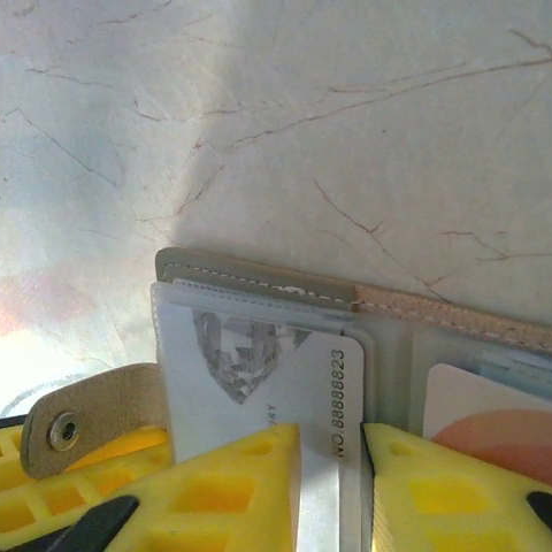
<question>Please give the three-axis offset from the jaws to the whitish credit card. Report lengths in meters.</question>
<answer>0.021 meters left, 0.002 meters up, 0.021 meters forward</answer>
